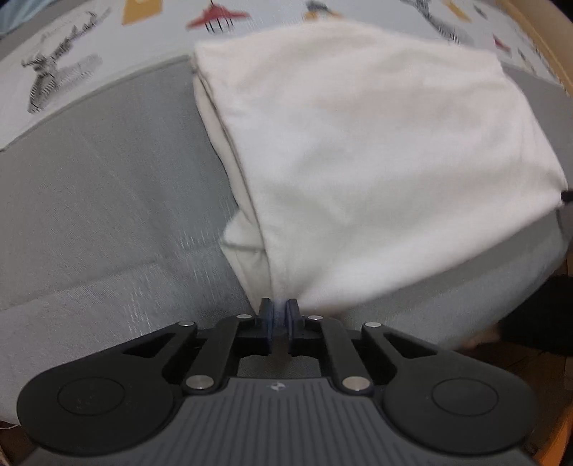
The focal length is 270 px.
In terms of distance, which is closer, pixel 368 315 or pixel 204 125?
pixel 368 315

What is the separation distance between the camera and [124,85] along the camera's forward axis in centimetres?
21.0

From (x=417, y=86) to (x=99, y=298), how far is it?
368 mm

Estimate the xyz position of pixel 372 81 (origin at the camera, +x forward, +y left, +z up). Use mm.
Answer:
(217, -90, 156)

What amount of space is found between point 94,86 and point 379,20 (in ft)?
1.252

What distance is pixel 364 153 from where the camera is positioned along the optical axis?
0.201 metres

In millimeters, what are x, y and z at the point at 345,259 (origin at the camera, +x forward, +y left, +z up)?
(184, -46, -13)

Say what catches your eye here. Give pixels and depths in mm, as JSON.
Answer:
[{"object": "white garment", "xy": [358, 153], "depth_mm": 200}]

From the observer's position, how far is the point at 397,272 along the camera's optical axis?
0.622 feet

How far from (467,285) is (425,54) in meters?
0.285

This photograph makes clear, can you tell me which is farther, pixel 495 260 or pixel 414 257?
pixel 495 260

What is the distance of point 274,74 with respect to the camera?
0.206 m

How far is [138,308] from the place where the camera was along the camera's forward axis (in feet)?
0.594

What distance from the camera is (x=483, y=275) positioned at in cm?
21.3

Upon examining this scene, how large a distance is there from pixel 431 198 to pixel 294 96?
0.475 feet

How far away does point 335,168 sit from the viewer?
0.193m

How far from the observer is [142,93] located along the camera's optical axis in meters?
0.210

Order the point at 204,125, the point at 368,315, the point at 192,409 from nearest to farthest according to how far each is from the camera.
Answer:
the point at 192,409 < the point at 368,315 < the point at 204,125
